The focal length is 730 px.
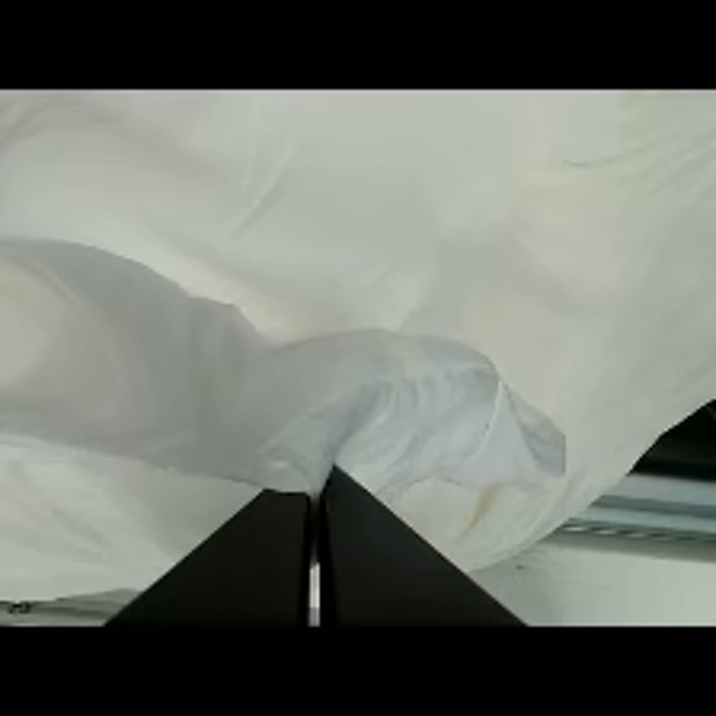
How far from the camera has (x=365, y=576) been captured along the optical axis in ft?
0.374

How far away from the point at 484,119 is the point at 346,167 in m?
0.058

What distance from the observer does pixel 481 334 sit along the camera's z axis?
329 millimetres

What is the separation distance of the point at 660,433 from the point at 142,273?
25.1 centimetres

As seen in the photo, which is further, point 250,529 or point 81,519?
point 81,519

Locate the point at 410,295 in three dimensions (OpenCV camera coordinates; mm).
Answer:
(44, -45, 321)

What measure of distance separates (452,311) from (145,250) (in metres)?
0.135

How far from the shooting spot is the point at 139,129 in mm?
289

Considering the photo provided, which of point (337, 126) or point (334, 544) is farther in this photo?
point (337, 126)

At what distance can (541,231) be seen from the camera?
317mm

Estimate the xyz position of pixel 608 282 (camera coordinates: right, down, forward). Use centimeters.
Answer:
(13.3, -5.1, 32.6)

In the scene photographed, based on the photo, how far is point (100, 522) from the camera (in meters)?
0.401

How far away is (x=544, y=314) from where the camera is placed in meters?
0.335

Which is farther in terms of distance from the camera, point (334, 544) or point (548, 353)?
point (548, 353)

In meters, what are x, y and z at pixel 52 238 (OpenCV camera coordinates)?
(-0.105, -0.065, 0.298)

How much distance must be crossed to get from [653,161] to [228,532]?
0.859ft

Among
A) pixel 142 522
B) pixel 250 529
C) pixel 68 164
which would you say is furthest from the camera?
pixel 142 522

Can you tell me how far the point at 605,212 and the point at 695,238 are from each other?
40 millimetres

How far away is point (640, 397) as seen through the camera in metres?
0.348

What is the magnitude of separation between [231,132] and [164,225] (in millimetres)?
47

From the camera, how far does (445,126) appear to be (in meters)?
0.298

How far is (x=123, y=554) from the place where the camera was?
41.2cm

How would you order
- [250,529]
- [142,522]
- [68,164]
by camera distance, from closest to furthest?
[250,529], [68,164], [142,522]
